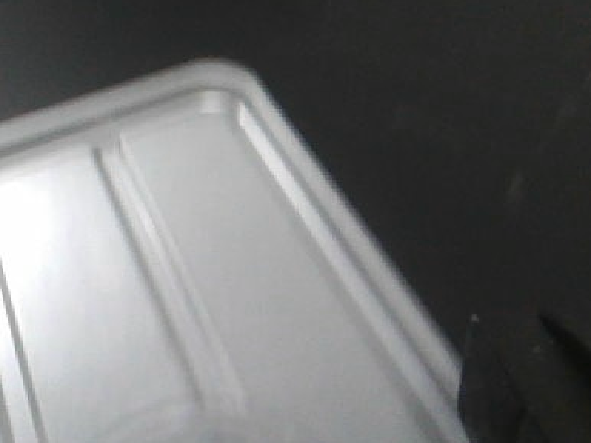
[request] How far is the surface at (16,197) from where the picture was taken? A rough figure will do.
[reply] approx. 0.23m
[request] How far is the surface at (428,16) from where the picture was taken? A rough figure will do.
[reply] approx. 0.30m
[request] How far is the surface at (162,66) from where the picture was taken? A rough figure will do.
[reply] approx. 0.28m
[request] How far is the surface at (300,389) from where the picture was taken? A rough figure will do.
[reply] approx. 0.19m
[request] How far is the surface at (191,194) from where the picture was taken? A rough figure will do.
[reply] approx. 0.23m
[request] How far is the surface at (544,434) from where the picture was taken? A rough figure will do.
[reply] approx. 0.09m
